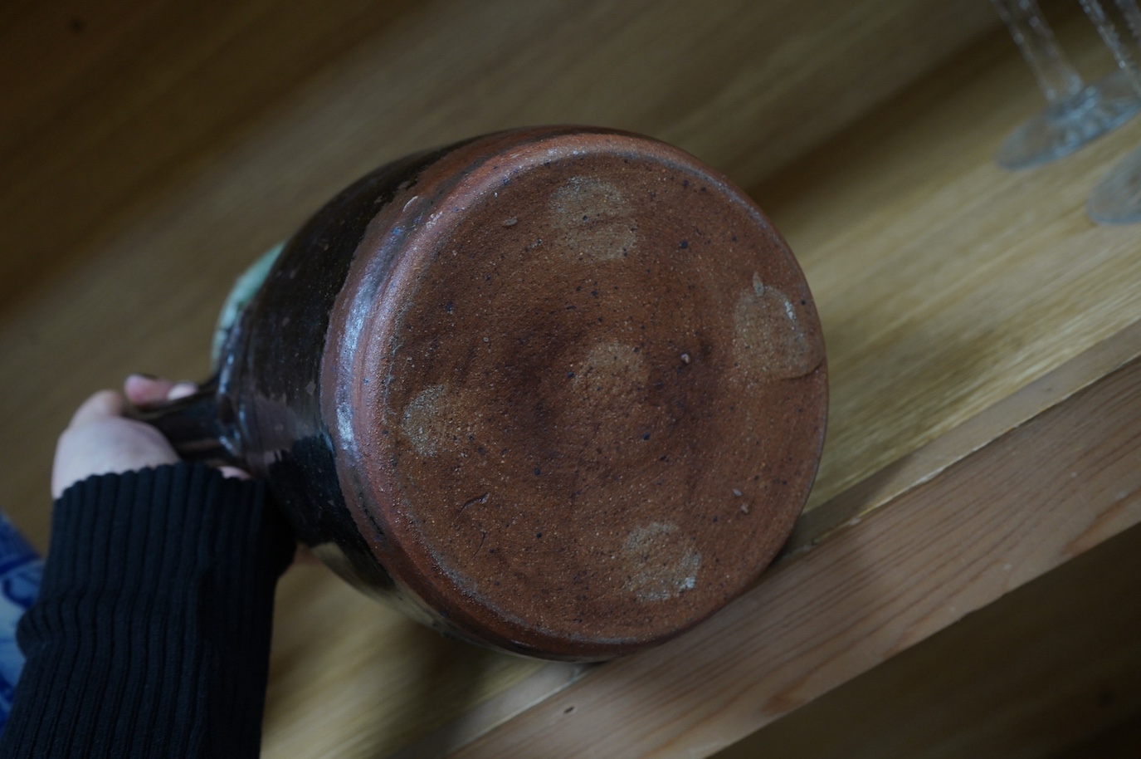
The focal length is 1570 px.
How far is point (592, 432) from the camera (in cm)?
58.4
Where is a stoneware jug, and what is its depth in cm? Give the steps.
Location: (532, 392)
Edges: (153, 410), (824, 401)
Apparent size = √((824 − 153)² + (410 − 401)²) = 671 px
True size ≈ 25.0 cm
Distance = focal length × true size ÷ apparent size = 1570 × 25.0 ÷ 671 = 58.5 cm
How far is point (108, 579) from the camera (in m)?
0.66
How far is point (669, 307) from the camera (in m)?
0.59
